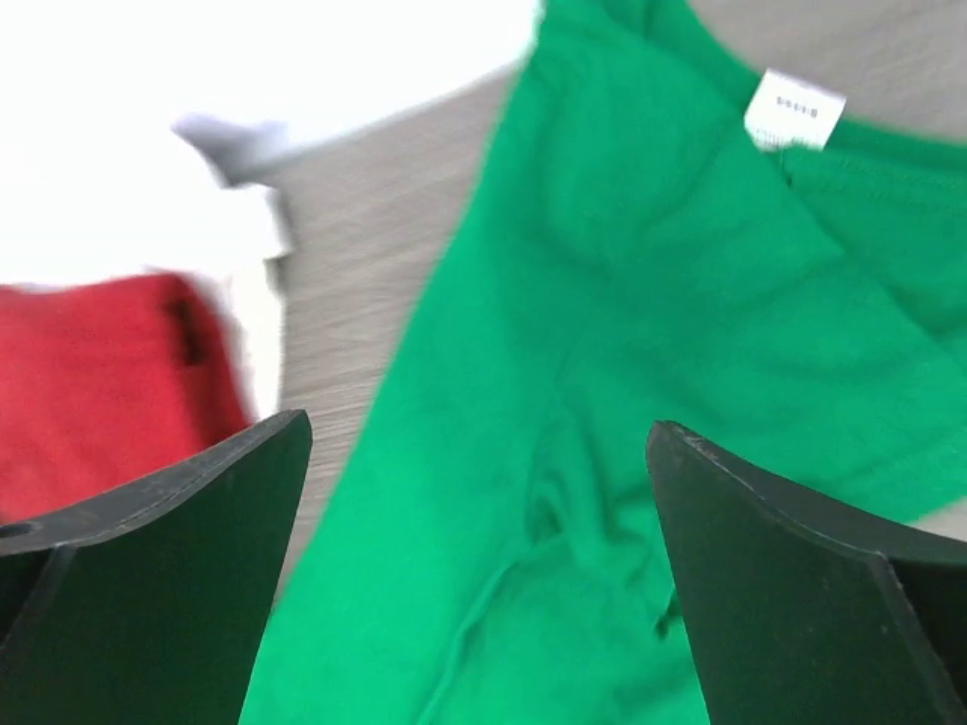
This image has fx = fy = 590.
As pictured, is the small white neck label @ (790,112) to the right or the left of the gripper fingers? Right
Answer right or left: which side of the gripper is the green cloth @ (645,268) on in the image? Right
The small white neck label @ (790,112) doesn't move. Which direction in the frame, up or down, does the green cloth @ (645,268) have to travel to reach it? Up
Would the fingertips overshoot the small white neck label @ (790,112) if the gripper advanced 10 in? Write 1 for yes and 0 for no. 1
